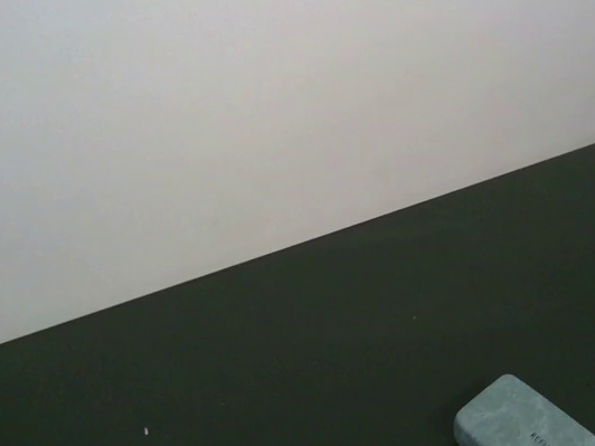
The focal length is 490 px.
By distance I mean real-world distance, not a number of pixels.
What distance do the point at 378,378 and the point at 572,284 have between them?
23.0 centimetres

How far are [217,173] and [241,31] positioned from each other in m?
0.15

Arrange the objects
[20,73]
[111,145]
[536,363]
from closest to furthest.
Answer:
1. [536,363]
2. [20,73]
3. [111,145]

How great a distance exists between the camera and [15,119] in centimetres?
47.5

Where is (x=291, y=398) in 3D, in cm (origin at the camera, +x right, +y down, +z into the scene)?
(-0.4, 15.6, 44.0)

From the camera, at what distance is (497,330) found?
1.488 feet

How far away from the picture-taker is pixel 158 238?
57.6 cm

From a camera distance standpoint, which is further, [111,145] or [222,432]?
[111,145]

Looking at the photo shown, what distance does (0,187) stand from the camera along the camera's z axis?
502 millimetres

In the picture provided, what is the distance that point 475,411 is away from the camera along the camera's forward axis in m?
0.35

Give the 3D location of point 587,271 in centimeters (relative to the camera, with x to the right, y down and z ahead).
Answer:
(31.3, 5.2, 49.2)

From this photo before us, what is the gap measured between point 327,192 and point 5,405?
397mm

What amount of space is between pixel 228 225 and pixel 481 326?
309 mm

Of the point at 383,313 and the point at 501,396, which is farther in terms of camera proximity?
the point at 383,313

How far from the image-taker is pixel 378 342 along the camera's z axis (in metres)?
0.47

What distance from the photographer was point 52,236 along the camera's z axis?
0.54 metres

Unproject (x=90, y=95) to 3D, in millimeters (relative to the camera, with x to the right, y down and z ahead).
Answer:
(-195, -121, 483)

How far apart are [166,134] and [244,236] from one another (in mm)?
156

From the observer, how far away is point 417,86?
579 millimetres

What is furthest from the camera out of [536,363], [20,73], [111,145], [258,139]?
[258,139]

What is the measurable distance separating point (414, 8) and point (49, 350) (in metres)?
0.55

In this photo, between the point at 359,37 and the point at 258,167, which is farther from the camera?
the point at 258,167

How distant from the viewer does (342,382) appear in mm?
441
